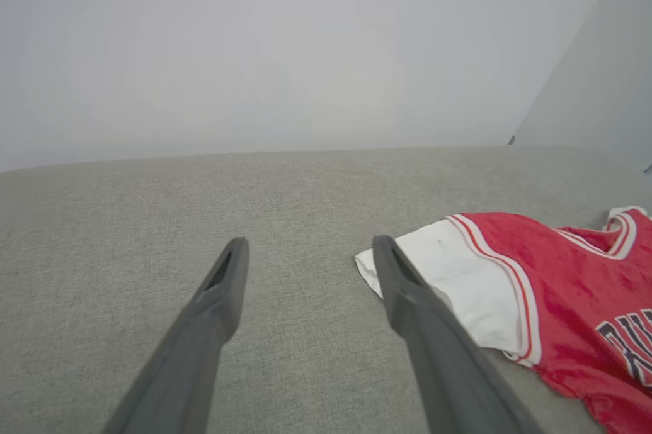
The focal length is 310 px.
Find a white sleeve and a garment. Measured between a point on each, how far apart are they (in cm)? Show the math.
White sleeve: pixel (467, 278), depth ≈ 25.8 cm
Garment: pixel (589, 300), depth ≈ 25.4 cm
Gap in the image plane ≈ 10.9 cm
Depth gap = 25.8 - 25.4 = 0.4 cm
Straight-line distance = √(gap in the image plane² + depth gap²) = √(10.9² + 0.4²) = 10.9 cm
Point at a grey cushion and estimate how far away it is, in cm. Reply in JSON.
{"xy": [63, 250], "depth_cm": 25.2}
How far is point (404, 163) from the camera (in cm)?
42.4
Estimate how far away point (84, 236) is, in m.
0.266
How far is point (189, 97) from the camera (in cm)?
45.9
